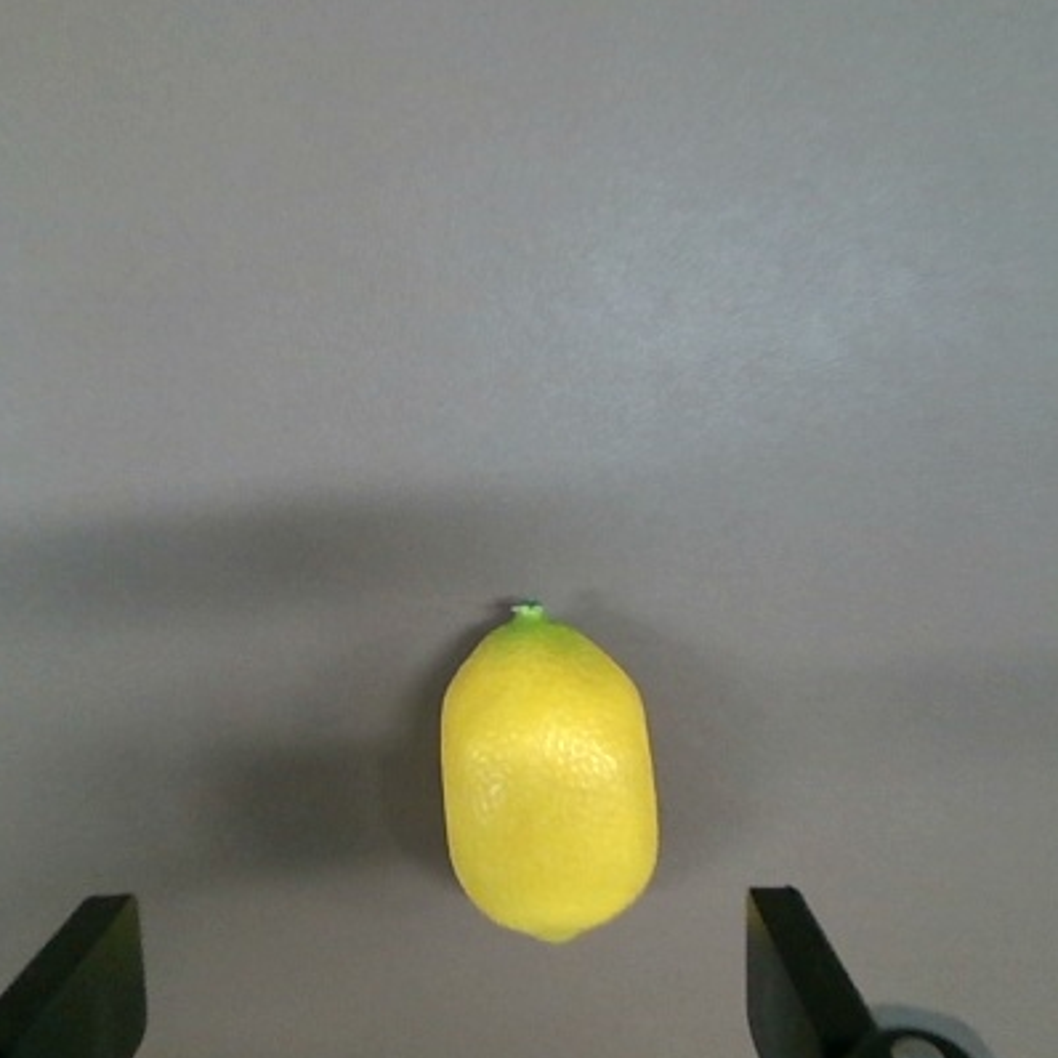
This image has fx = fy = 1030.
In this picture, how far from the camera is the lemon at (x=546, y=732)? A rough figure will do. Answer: Roughly 25cm.
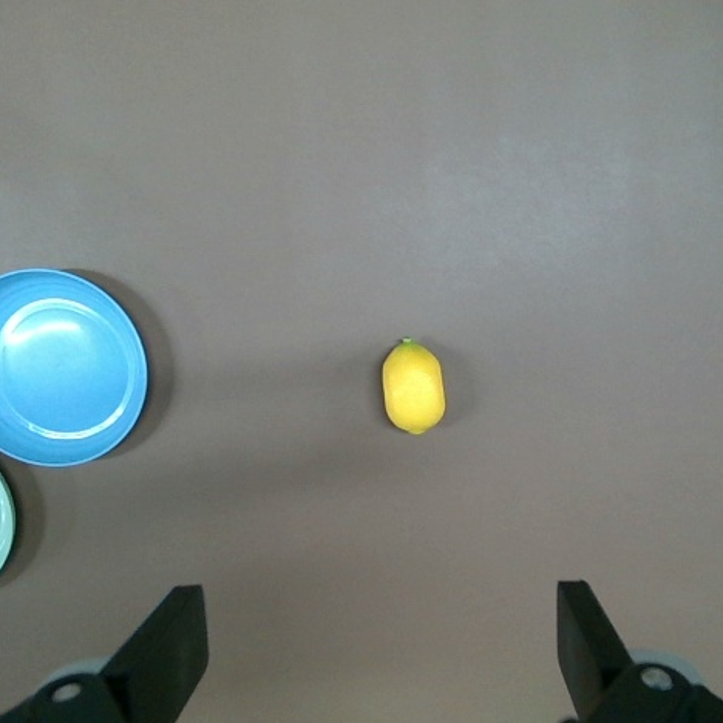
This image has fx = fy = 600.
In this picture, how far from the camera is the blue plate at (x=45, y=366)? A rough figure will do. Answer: Roughly 60cm.
